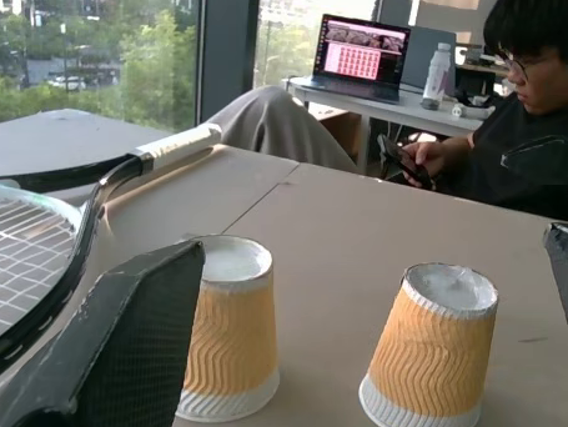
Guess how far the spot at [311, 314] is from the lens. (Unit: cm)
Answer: 38 cm
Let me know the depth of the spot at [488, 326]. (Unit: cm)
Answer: 25 cm
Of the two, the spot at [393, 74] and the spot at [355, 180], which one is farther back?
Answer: the spot at [393, 74]
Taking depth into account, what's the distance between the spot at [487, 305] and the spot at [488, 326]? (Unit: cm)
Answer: 1 cm
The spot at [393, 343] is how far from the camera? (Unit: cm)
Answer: 27 cm
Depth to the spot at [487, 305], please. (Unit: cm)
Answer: 26 cm
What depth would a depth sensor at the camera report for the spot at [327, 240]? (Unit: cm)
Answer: 50 cm
